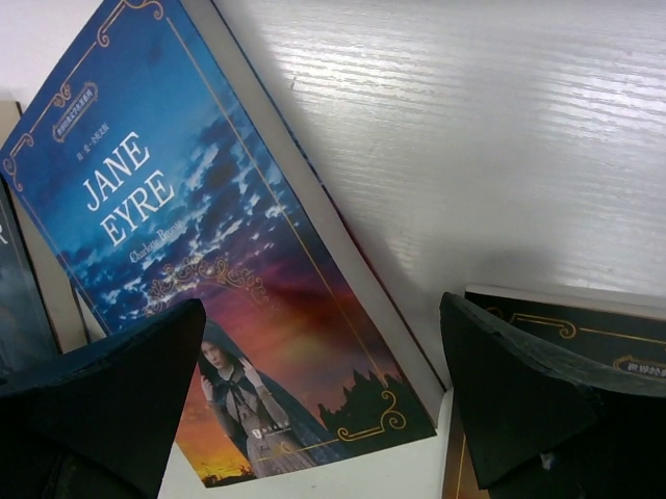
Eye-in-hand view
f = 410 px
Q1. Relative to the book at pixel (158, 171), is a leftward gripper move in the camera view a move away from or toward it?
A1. Toward.

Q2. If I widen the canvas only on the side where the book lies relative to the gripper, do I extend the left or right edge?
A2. Left.

